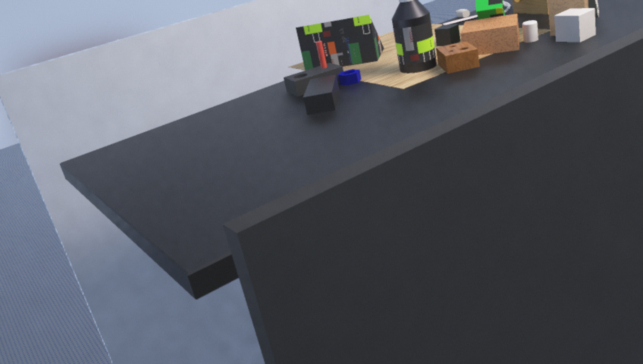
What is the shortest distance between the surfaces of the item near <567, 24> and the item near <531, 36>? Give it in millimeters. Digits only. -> 35
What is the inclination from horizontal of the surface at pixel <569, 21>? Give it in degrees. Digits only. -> 90
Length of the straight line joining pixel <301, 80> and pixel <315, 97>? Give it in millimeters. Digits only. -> 124
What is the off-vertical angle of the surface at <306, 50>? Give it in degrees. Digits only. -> 0
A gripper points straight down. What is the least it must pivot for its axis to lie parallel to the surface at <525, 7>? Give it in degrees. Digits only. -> 0
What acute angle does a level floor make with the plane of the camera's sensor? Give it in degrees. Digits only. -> 67
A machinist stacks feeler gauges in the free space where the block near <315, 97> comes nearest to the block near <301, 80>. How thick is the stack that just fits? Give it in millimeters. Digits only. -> 25
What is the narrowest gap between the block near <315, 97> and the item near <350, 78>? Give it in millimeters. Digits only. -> 25
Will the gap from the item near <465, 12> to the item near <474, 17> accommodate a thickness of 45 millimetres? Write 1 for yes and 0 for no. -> 0
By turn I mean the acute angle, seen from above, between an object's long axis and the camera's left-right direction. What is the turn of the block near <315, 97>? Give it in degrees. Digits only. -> 85
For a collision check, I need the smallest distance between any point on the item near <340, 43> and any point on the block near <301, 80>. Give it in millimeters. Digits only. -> 62
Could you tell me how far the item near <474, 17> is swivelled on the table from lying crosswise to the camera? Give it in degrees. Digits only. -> 12
